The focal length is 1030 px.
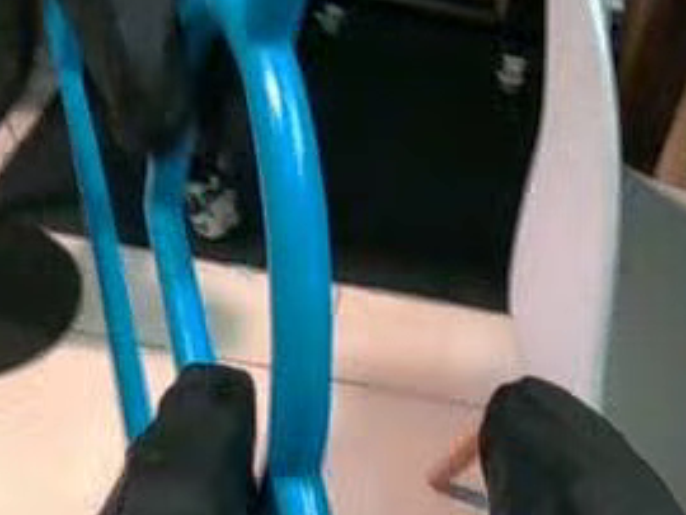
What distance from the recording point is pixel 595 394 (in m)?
0.606

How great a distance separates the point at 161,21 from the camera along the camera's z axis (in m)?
0.141

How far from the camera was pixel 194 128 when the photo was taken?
14.7cm

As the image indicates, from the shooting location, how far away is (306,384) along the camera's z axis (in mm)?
99

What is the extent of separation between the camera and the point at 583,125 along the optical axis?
607mm

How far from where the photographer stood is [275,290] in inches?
3.87

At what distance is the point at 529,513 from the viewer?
85mm

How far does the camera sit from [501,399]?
0.097 m

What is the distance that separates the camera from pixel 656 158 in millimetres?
954
